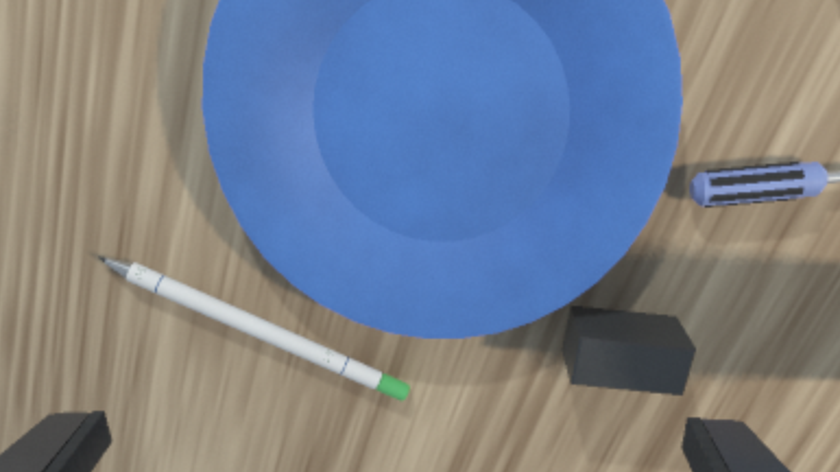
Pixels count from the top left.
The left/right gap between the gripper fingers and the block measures 80 mm right.
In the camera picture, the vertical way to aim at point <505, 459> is down.
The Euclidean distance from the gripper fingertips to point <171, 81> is 203 mm.
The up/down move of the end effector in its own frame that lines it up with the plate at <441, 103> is 27 mm up.
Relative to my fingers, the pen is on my left.
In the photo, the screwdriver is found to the right of the gripper.
